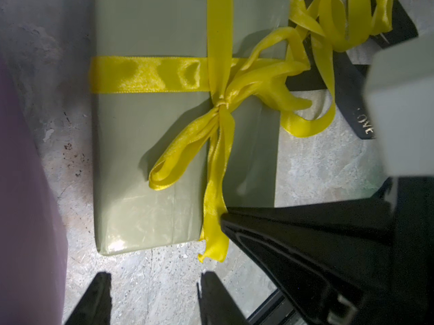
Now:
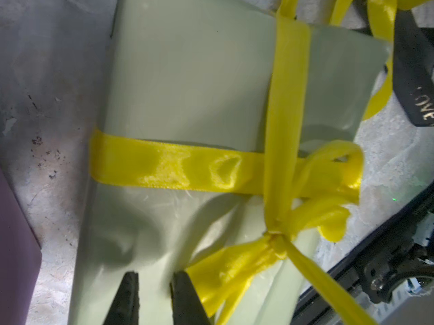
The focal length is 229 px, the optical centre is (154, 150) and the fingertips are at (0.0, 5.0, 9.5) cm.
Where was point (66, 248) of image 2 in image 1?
[86, 235]
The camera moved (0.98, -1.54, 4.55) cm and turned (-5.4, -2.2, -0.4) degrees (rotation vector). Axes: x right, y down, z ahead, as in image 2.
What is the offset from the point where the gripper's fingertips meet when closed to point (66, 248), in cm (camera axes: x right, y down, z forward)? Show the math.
Same point in image 1: (86, 235)
Lens distortion: small
With the camera's turn undone = (86, 235) rotated by (5.4, 2.2, 0.4) degrees = (97, 210)
Parallax in y = 210 - 248 = -38 px
Pixels from centre = 210 - 150 = 60 px
Depth = (focal length * move down - pixels from centre * move ahead) / parallax = (229 * (-1.54) - 60 * 4.55) / (-38) = (-352.66 - 273) / (-38) = -625.66 / (-38) = 16.5 cm
Right of the camera: about -6.4 cm
Down from the camera: about 6.6 cm
Offset = (right, down, depth) - fingertips = (-6.4, 6.6, 16.5) - (0.0, 5.0, 9.5) = (-6.4, 1.6, 7.0) cm
Is that point where the fingertips would close? no
